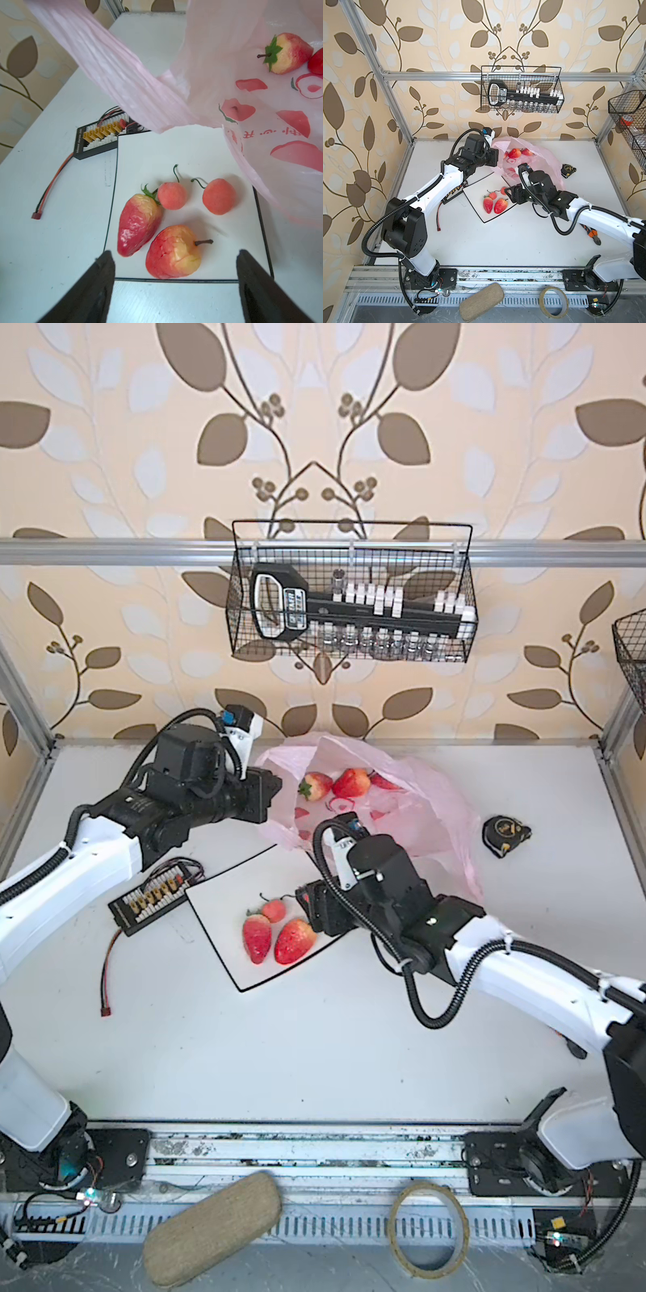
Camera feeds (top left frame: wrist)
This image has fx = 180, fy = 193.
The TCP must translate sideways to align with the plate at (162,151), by 2 centimetres to the left.
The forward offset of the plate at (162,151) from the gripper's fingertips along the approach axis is 22 centimetres.
